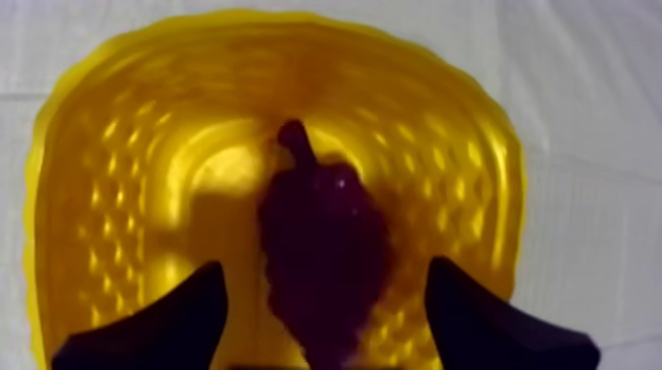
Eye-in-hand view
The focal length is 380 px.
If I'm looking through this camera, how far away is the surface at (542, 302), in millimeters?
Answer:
Approximately 265 millimeters.
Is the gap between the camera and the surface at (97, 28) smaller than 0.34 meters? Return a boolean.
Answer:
True
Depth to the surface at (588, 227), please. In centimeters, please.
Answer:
Approximately 27 centimeters.
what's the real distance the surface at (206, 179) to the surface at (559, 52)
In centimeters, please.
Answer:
Approximately 28 centimeters.
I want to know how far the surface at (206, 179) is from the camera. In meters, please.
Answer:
Approximately 0.20 meters.
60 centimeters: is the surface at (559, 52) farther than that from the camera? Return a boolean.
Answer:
False
